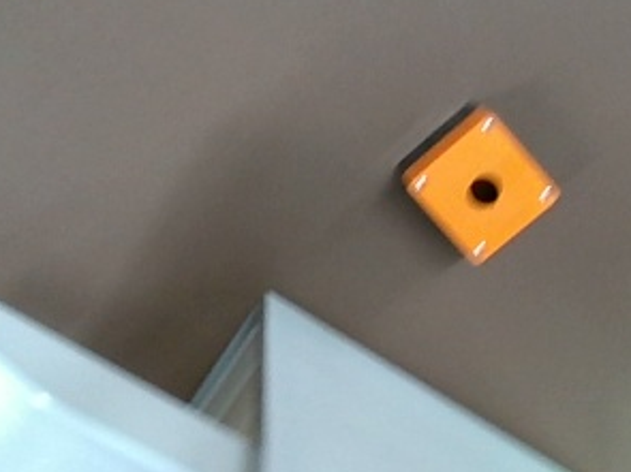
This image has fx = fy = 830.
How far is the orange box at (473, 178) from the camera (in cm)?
56.7
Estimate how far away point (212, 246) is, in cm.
62.7
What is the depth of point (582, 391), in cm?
67.4
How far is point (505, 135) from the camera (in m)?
0.548
